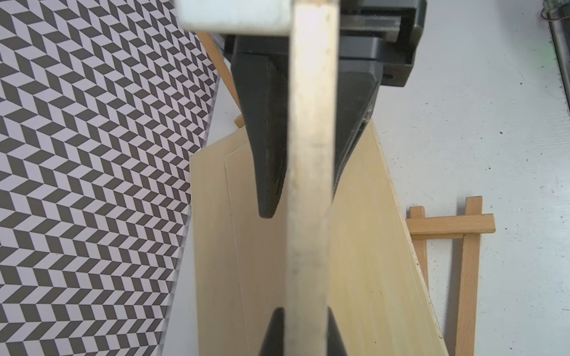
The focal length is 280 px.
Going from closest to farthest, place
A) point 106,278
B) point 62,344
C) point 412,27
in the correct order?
point 412,27 → point 62,344 → point 106,278

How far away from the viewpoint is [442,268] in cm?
38.6

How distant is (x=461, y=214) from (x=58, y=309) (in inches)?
26.47

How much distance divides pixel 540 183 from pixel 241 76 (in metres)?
0.43

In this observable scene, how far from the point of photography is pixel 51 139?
0.48 m

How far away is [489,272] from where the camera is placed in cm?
36.2

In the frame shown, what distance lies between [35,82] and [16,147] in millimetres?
113

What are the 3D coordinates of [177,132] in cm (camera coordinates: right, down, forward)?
(-28.4, -11.2, 71.8)

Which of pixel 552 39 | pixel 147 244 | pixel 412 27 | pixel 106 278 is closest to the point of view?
pixel 412 27

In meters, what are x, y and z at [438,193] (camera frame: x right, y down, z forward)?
(0.228, 0.020, 0.420)

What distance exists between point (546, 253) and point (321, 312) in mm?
427

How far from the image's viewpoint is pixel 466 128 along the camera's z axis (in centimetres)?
43.0

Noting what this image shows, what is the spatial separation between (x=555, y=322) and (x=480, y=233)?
0.354 ft

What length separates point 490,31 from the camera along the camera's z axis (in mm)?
462

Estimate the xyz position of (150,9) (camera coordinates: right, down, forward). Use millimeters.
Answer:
(-334, -390, 659)

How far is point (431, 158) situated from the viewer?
0.44 metres

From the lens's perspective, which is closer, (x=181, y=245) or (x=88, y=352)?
(x=88, y=352)

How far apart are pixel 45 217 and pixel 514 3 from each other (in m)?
0.86

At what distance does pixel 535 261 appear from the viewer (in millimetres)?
346

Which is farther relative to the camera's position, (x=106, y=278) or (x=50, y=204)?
(x=106, y=278)

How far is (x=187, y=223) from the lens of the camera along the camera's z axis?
2.395 feet

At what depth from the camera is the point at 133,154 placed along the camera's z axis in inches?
24.07

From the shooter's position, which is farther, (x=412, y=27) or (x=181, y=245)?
(x=181, y=245)
